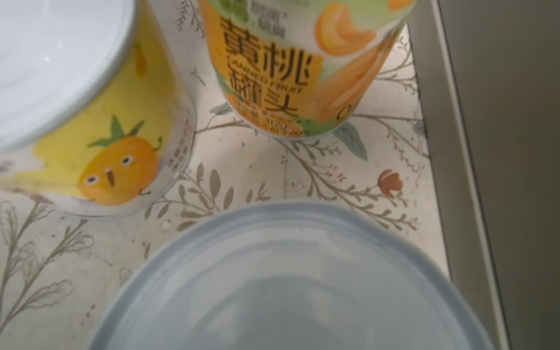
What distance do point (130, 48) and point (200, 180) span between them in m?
0.060

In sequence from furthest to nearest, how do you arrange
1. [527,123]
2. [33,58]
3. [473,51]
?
1. [473,51]
2. [527,123]
3. [33,58]

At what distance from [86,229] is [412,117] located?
0.500ft

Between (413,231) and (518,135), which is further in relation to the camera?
(413,231)

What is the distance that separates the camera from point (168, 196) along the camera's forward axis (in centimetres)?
11.6

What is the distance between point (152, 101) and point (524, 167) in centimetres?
12.0

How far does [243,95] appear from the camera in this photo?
0.108 m

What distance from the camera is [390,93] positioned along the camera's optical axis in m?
0.137

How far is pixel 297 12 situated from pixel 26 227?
12.7cm

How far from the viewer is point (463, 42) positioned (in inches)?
4.61

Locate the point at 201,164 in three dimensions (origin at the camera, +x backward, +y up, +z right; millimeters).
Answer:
(-121, 4, -35)

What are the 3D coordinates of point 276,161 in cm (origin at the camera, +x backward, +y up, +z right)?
(-12.3, 0.6, -0.2)

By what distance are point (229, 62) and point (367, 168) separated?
72mm

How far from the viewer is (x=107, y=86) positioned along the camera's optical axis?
6.5 centimetres

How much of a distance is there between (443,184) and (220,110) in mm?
106

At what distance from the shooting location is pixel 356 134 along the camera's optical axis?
0.424 feet

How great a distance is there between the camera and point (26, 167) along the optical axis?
64 millimetres

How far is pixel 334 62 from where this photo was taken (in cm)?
8.0

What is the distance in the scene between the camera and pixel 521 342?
0.087 meters

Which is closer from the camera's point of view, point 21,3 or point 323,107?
point 21,3

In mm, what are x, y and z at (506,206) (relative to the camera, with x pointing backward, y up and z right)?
(-95, -11, 80)

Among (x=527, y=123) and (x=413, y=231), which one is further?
(x=413, y=231)

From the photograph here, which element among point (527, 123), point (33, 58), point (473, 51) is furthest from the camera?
point (473, 51)
